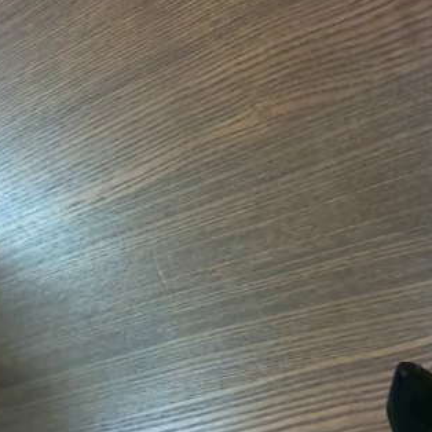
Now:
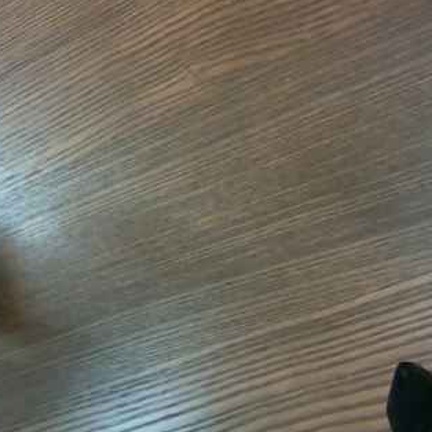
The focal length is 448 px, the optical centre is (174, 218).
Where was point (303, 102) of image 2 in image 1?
[368, 141]
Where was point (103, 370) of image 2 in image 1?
[156, 395]
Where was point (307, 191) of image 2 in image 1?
[369, 230]
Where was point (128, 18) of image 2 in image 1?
[197, 57]
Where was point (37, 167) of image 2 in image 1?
[102, 194]
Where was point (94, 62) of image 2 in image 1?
[162, 97]
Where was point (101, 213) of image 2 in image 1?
[161, 242]
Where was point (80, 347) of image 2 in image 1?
[134, 370]
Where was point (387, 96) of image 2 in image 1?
out of view
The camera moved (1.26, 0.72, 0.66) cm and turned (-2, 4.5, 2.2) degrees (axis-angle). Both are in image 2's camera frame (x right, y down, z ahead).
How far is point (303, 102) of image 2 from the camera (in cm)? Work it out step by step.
In image 1: (368, 141)
Lens distortion: small
Without the rotation = (368, 141) rotated by (2, -4.5, -2.2) degrees = (325, 121)
Disparity in x = 325 − 303 = 22 px
Pixels from centre = 325 − 174 = 151 px
Depth = (focal length × move right − pixels from centre × move ahead) / disparity = (448 × 1.26 − 151 × 0.66) / 22 = (564.48 − 99.66) / 22 = 464.82 / 22 = 21.1 cm
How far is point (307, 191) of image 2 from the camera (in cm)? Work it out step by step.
In image 1: (369, 230)
Lens distortion: small
Without the rotation = (369, 230) rotated by (2, -4.5, -2.2) degrees = (328, 208)
Disparity in x = 328 − 307 = 21 px
Pixels from centre = 328 − 174 = 154 px
Depth = (focal length × move right − pixels from centre × move ahead) / disparity = (448 × 1.26 − 154 × 0.66) / 21 = (564.48 − 101.64) / 21 = 462.84 / 21 = 22.0 cm
